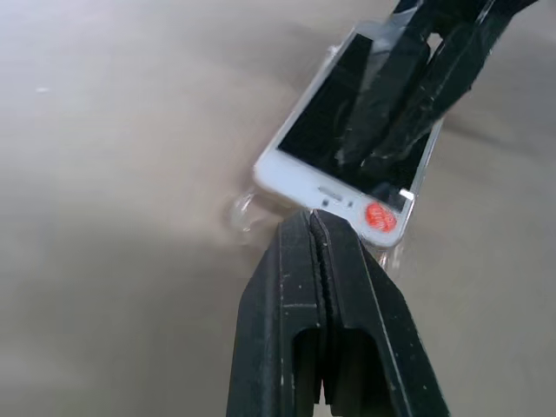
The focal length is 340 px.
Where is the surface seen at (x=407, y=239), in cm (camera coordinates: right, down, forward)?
(4.8, 1.1, 12.6)

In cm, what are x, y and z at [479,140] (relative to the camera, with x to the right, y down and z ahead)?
(9.3, -3.2, 15.7)

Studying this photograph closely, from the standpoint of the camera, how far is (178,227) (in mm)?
113

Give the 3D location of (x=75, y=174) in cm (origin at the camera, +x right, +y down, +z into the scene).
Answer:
(-7.1, -1.2, 11.9)

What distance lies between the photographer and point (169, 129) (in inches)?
5.30

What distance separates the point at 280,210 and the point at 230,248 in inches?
0.91

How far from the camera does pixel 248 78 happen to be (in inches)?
6.17

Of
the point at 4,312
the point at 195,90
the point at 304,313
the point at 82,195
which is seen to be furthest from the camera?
the point at 195,90

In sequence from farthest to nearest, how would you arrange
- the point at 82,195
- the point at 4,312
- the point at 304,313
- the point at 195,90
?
the point at 195,90 → the point at 82,195 → the point at 4,312 → the point at 304,313

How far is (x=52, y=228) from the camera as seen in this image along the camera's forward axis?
0.107 m

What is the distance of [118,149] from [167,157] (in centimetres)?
1.8

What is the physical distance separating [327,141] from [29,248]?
0.354 feet

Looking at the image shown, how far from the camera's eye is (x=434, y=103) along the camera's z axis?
10.8 cm

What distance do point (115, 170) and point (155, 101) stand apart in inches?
1.48

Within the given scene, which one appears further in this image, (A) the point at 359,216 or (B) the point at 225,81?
(B) the point at 225,81

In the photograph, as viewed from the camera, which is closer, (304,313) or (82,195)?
(304,313)

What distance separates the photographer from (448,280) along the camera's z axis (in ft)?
0.386

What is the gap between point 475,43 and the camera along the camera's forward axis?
107mm

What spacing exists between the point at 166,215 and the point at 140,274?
21 mm

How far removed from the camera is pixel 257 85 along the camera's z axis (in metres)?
0.155

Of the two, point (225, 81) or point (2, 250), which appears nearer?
point (2, 250)

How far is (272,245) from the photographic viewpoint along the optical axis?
0.080m
